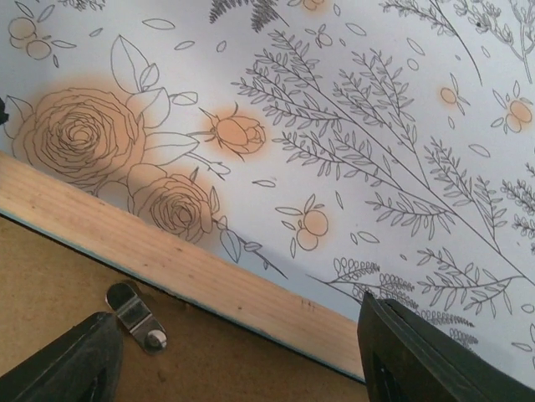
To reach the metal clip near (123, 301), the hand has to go left.
